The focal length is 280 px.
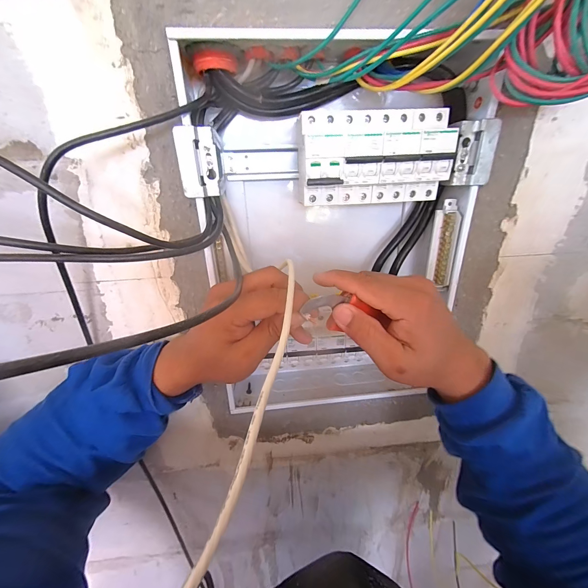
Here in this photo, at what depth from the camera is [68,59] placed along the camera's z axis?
0.222 meters

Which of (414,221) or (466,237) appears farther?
(414,221)

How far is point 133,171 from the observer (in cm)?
25.6

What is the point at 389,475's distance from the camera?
18.34 inches

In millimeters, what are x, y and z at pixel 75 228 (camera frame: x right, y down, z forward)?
(-210, -63, 269)

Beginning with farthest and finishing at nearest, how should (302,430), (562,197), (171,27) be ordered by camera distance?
1. (302,430)
2. (562,197)
3. (171,27)

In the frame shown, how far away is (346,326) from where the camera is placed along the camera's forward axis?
0.240m

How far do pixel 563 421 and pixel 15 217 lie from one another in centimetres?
77.0

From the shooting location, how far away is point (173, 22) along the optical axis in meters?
0.219

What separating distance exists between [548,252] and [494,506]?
0.278m

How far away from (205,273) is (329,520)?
49.6 centimetres

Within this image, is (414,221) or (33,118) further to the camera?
(414,221)

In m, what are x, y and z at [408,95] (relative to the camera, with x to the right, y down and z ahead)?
(0.131, -0.228, 0.321)

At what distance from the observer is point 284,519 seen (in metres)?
0.485

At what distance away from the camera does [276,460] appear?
0.427m

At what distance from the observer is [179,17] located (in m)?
0.218

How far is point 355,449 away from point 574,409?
35.4cm

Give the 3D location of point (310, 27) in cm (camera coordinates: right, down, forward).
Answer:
(1.4, -21.9, 23.1)

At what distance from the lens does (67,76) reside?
0.226 m

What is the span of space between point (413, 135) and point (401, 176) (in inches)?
1.40

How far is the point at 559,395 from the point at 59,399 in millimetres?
664

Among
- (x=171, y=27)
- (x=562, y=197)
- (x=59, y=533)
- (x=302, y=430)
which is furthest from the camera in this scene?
(x=302, y=430)

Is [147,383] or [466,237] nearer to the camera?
[147,383]
